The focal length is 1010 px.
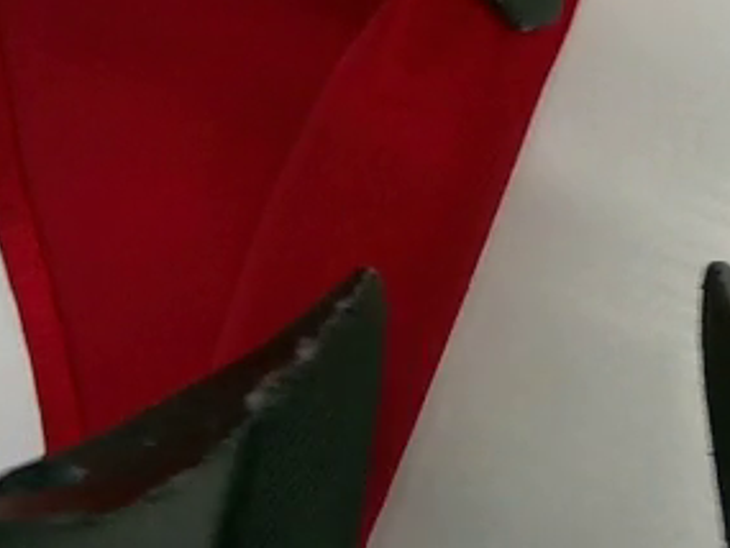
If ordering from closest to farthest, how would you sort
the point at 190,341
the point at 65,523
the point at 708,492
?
the point at 65,523, the point at 708,492, the point at 190,341

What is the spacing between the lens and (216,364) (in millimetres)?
209

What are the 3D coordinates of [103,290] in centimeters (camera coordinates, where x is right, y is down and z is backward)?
(-5.3, 0.3, -22.2)

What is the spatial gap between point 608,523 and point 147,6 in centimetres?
14.8

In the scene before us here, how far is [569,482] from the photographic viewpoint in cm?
19.0

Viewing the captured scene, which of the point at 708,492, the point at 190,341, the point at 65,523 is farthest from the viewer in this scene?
the point at 190,341

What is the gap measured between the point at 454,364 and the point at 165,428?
110 mm

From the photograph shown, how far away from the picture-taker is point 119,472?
84mm

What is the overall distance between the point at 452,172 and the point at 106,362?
0.266 feet

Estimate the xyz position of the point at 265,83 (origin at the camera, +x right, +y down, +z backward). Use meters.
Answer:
(-0.021, -0.041, -0.220)

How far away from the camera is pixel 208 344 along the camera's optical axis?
8.40 inches

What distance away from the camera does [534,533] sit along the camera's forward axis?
19.0cm

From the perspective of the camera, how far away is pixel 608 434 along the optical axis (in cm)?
19.0

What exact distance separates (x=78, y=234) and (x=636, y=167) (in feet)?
0.388

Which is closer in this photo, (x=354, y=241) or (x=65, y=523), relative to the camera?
(x=65, y=523)

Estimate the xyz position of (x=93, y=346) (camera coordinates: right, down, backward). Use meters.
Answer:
(-0.054, 0.014, -0.220)

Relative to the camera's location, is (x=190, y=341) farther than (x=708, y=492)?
Yes

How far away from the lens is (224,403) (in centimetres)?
10.0

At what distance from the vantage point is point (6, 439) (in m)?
0.221

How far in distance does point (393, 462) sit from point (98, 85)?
105mm

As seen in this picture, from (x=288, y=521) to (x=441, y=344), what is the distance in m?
0.100

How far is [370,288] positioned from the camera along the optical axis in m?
0.144
